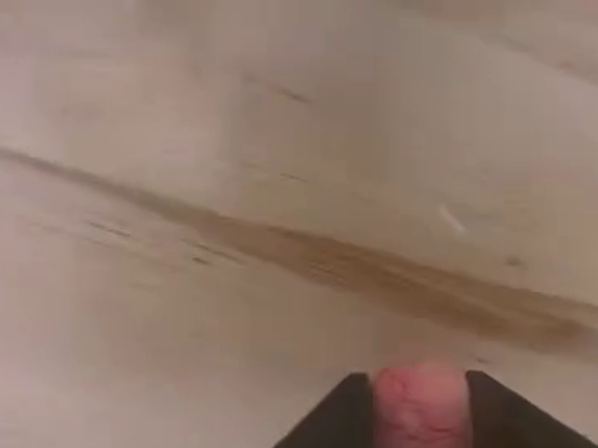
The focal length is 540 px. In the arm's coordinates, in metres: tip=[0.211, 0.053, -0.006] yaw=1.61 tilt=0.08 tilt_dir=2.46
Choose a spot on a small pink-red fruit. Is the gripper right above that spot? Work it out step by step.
Small pink-red fruit: at (418, 442)
Spot straight below the gripper: (420, 389)
Offset right in the picture ≈ -0.003 m
Offset up in the picture ≈ -0.003 m
Picture right, in the arm's axes = (cos(yaw), sin(yaw)) = (cos(1.61), sin(1.61)) = (-0.039, 0.999)
Picture up, in the arm's axes = (-sin(yaw), cos(yaw)) = (-0.999, -0.039)
Move = offset right × picture right + offset up × picture up = -0.003 × (-0.039, 0.999) + (-0.003) × (-0.999, -0.039) = (0.003, -0.003) m
Target = tip + move = (0.211, 0.053) + (0.003, -0.003) = (0.214, 0.050) m
Length of the move = √(0.003² + (-0.003)²) = 0.004 m
Lined up (within 0.02 m)? 0.004 < 0.02, so yes
